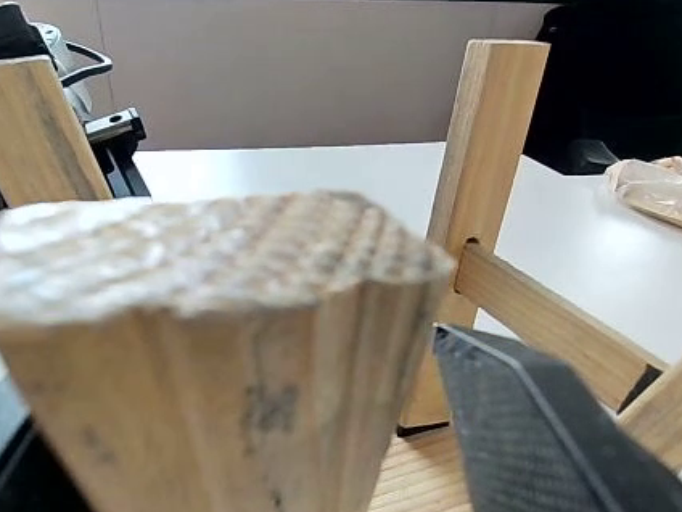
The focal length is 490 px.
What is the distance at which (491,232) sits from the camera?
0.24 metres

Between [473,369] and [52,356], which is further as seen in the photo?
[473,369]

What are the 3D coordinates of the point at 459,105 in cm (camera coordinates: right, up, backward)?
(5.0, 6.3, -22.0)

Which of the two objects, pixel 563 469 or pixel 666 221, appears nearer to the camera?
pixel 563 469

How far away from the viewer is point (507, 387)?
73 mm

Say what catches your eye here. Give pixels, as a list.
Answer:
- beige wall [290,74]
- black office chair [626,57]

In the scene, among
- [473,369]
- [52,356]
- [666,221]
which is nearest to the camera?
[52,356]

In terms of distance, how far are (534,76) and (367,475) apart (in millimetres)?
188

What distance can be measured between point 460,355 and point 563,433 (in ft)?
0.10

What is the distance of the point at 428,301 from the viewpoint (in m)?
0.06

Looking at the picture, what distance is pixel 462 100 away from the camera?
219mm

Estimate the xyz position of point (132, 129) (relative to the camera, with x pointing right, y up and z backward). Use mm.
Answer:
(-106, 63, -251)

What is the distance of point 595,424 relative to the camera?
63mm

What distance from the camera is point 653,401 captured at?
0.463ft

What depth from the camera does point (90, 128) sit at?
24.7 centimetres

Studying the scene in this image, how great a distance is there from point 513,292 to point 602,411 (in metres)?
0.15

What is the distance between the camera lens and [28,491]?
0.06 meters
